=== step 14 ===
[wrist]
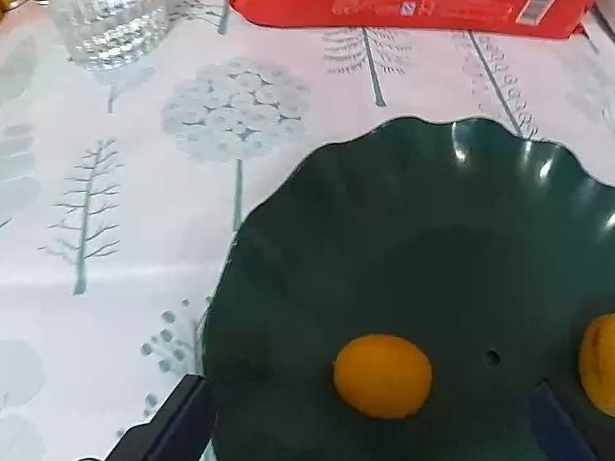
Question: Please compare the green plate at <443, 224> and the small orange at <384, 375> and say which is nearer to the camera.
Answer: the small orange

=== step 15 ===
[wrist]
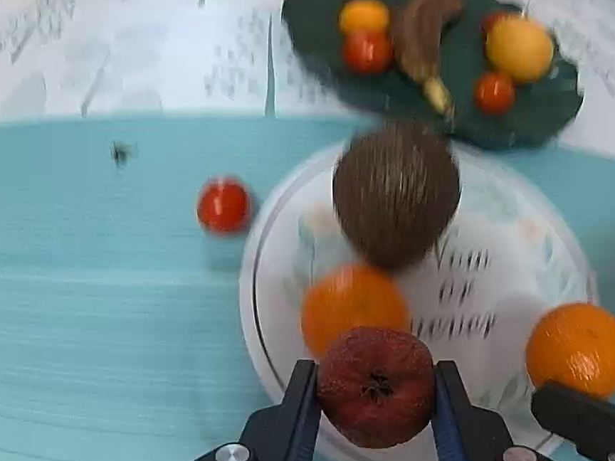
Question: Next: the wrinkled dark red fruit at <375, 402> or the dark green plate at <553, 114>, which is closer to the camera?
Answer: the wrinkled dark red fruit

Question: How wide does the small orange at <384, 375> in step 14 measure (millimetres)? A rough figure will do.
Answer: roughly 37 mm

